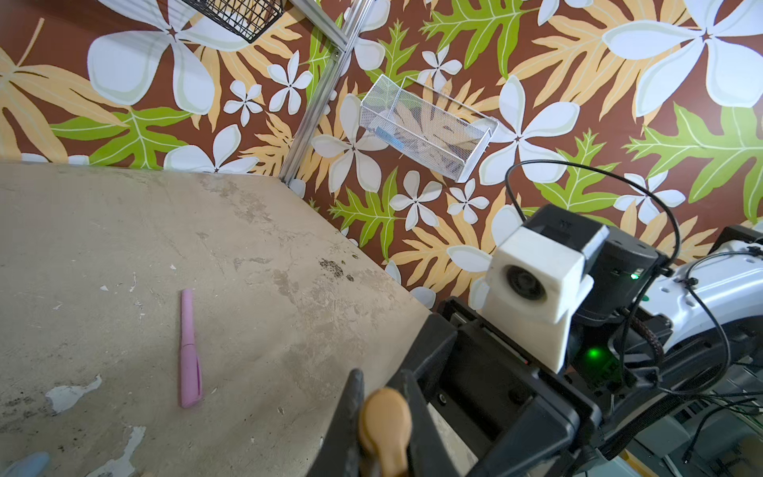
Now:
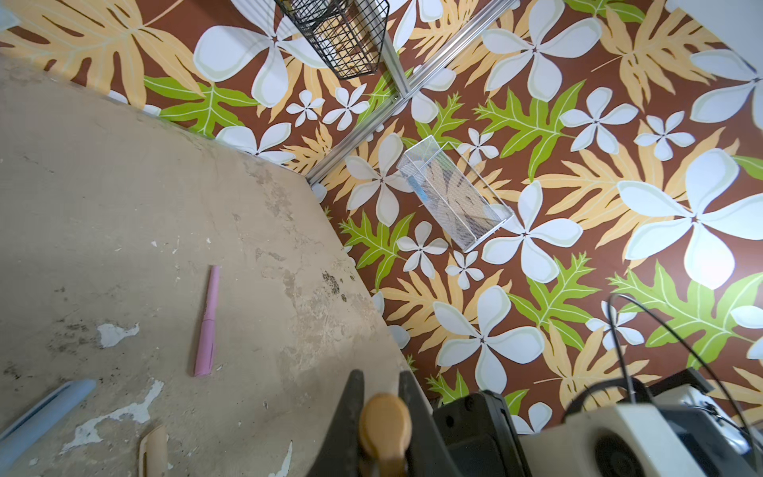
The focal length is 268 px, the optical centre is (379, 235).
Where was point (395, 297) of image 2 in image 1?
[407, 259]
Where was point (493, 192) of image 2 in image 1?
[470, 109]
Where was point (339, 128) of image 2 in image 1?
[291, 112]
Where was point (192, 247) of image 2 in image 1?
[153, 279]
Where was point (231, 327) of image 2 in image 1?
[220, 345]
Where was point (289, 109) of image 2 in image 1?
[226, 108]
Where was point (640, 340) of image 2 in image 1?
[681, 198]
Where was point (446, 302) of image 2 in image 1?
[460, 243]
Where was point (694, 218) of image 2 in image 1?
[705, 35]
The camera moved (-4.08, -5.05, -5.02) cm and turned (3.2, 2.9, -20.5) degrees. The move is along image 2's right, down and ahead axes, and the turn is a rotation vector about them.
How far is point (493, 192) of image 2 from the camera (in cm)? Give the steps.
In image 1: (470, 109)
Lens distortion: small, but non-square pixels can throw off triangulation
Depth: about 70.0 cm
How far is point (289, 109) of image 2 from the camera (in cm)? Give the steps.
In image 1: (226, 108)
Lens distortion: small
Corrected for the turn = (226, 108) rotated by (-3.2, -2.9, 20.5) degrees = (265, 75)
Disparity in y = 75 - 109 = -34 px
Pixels from centre = 75 - 235 = -160 px
Depth = (focal length * move down - pixels from centre * move ahead) / disparity = (268 * (-5.05) - (-160) * (-5.02)) / (-34) = (-1353.4 - 803.2) / (-34) = -2156.6 / (-34) = 63.4 cm
